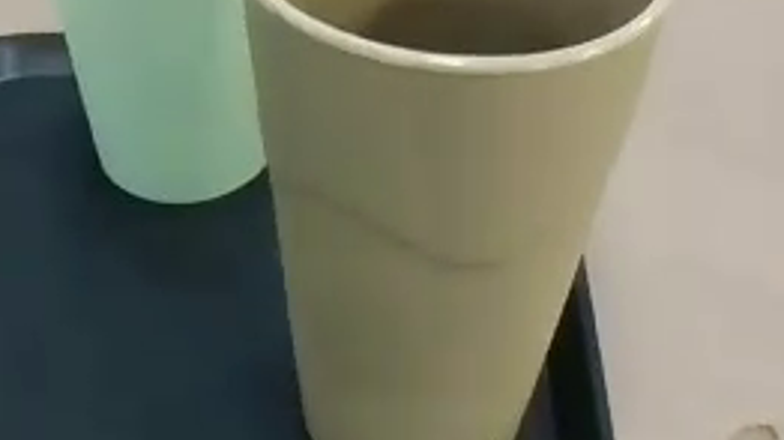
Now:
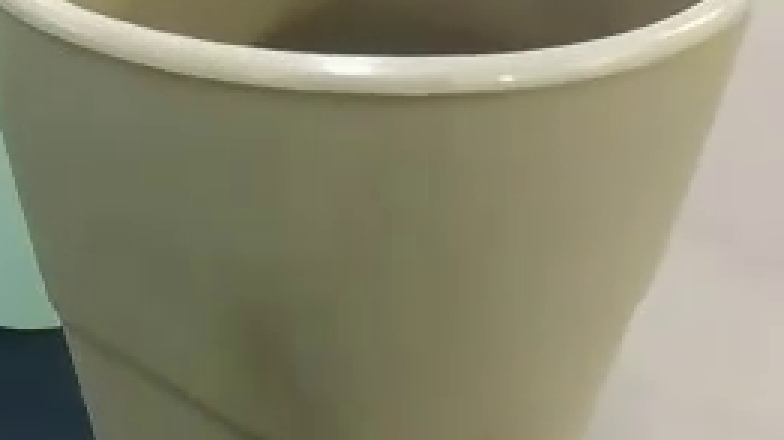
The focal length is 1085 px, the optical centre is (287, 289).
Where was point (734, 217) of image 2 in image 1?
[708, 110]
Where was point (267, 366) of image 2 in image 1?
[413, 201]
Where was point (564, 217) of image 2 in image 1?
[560, 125]
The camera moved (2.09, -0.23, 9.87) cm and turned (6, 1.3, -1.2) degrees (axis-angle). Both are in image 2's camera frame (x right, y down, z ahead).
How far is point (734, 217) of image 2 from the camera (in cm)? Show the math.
In image 1: (708, 110)
Lens distortion: too large to triangulate
Depth: about 31.9 cm
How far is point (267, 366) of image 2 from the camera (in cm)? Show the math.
In image 1: (413, 201)
Lens distortion: small
With the camera's turn undone = (413, 201) rotated by (-6, -1.3, 1.2) degrees = (388, 317)
Parallax in x = 388 - 267 = 121 px
Pixels from centre = 388 - 287 = 101 px
Depth = (focal length * move right - pixels from centre * move ahead) / parallax = (1085 * 2.09 - 101 * 9.87) / 121 = (2267.65 - 996.87) / 121 = 1270.78 / 121 = 10.5 cm
